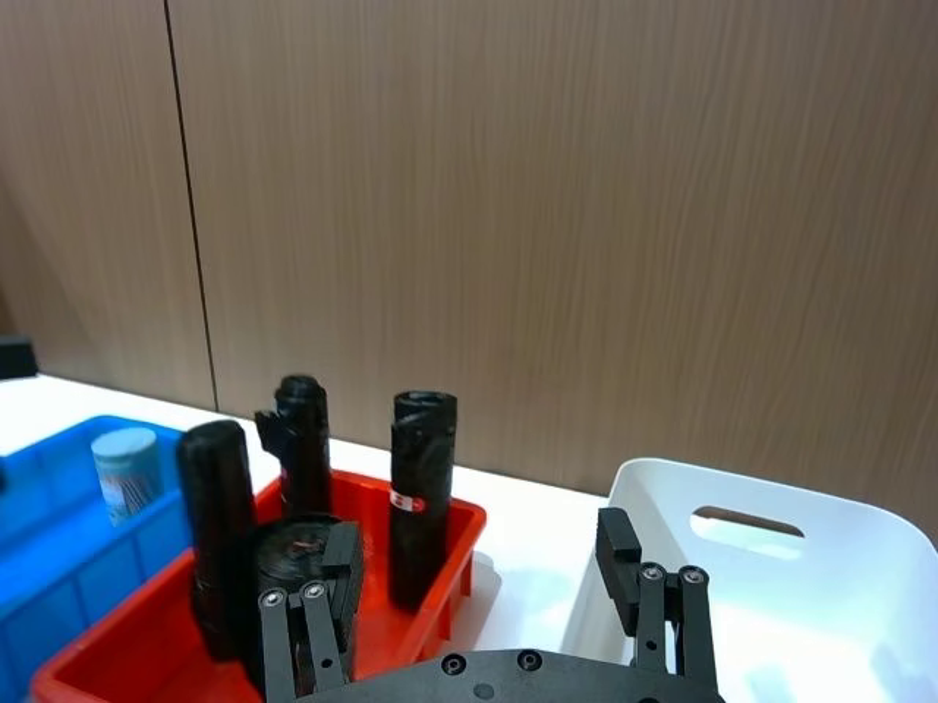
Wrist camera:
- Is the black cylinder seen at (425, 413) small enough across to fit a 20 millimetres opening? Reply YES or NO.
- NO
